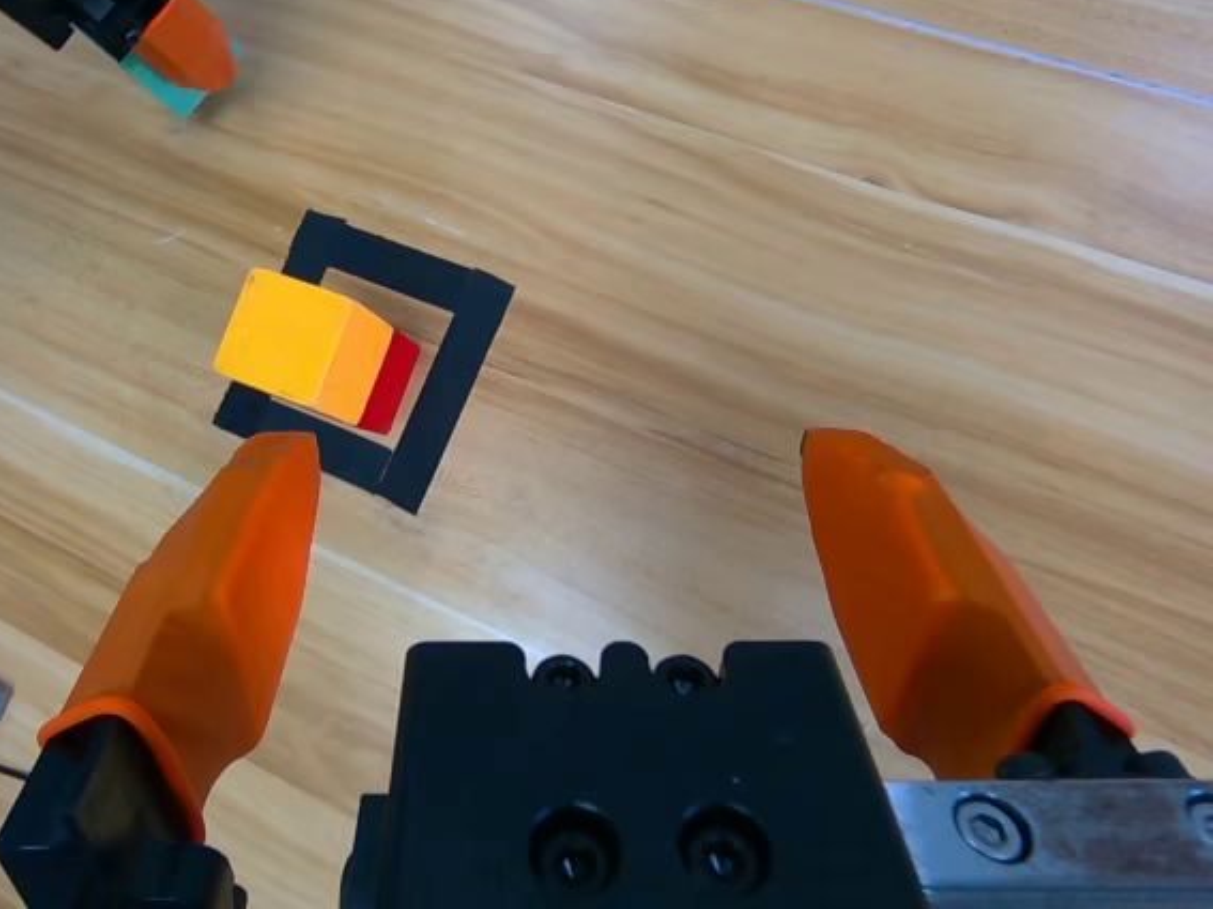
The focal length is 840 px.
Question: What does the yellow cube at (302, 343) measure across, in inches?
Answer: 2.0 inches or so.

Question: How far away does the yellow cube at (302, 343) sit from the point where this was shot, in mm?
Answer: Maybe 272 millimeters.

